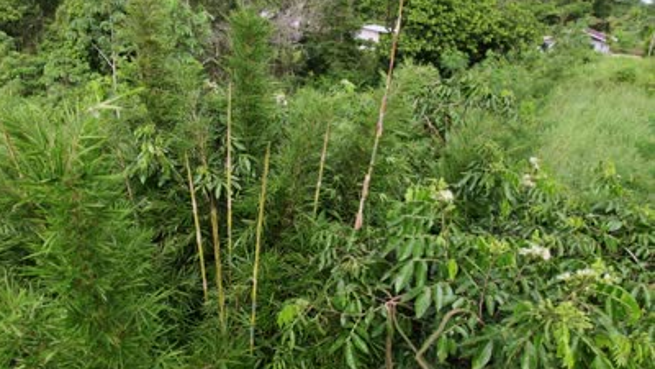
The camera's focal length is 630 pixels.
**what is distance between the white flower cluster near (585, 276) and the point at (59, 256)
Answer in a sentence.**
The distance separating the white flower cluster near (585, 276) and the point at (59, 256) is roughly 396 cm.

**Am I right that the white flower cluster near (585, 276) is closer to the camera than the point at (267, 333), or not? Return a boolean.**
True

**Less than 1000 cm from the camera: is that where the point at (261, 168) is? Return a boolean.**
True

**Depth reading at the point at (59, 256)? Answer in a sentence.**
The point at (59, 256) appears at a camera distance of 452 cm.

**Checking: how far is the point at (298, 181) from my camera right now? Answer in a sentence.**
In this image, the depth of the point at (298, 181) is roughly 652 cm.

